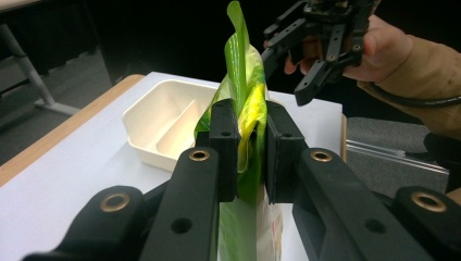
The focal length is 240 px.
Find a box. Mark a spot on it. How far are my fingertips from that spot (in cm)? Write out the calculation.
Where the fingertips would meet: pixel (241, 120), depth ≈ 10.8 cm
Box: pixel (162, 116), depth ≈ 45.2 cm
Forward = object depth - fingertip depth = 45.2 - 10.8 = 34.4 cm
Right of the fingertips ≈ -13.5 cm
Down from the fingertips ≈ -2.2 cm
Distance = sqrt(forward^2 + right^2 + down^2) = sqrt(34.4^2 + (-13.5)^2 + (-2.2)^2) = 37.0 cm
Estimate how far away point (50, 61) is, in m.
2.14
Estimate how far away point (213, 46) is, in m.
1.18
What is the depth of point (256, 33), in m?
1.01
